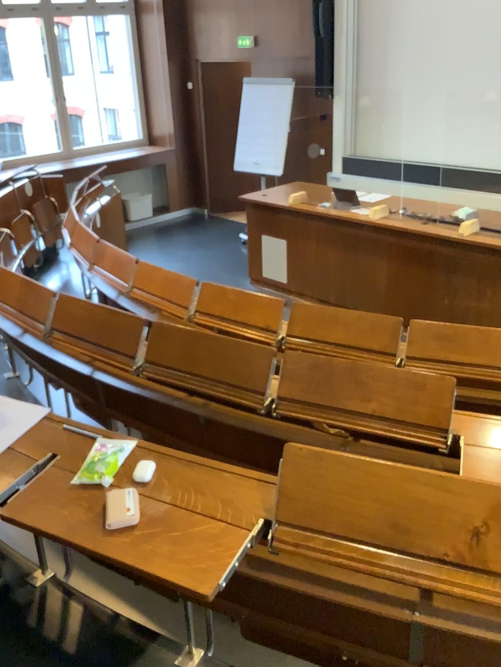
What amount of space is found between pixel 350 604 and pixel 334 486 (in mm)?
362

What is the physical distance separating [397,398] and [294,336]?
106 centimetres

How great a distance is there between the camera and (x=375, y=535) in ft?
4.32

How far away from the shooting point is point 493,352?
2.77 metres

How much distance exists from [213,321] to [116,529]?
80.7 inches

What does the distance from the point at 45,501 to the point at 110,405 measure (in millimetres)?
1693

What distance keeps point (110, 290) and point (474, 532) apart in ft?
11.0

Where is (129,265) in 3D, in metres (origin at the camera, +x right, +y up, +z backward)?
(-0.73, 0.41, -4.00)

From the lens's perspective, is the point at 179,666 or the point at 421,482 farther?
the point at 179,666

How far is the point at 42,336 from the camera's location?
121 inches

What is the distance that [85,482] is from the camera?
157 cm

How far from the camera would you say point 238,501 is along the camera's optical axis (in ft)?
4.81

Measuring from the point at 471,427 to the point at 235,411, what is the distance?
0.83 meters

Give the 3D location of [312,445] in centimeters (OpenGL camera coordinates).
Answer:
(20, -36, -217)

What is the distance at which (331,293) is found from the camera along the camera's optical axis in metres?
3.12

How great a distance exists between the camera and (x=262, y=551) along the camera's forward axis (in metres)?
1.43

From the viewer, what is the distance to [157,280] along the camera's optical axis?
3.78 meters

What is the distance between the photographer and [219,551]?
1.35 metres

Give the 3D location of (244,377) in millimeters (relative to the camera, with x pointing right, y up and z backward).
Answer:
(-21, -153, -2333)
